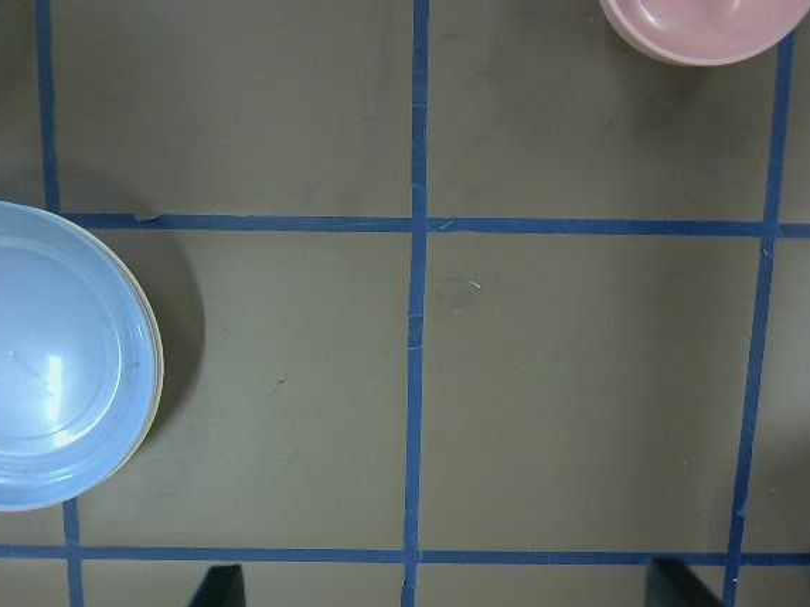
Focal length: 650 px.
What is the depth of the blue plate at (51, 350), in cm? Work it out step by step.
Actual size ≈ 19.5 cm
Edge pixels: (49, 214), (49, 504)
Apparent size = 504 − 214 = 290 px
Depth = focal length × actual size ÷ apparent size = 650 × 19.5 ÷ 290 = 43.7 cm
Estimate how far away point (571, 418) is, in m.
0.467
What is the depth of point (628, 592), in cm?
48.9
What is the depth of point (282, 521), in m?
0.477
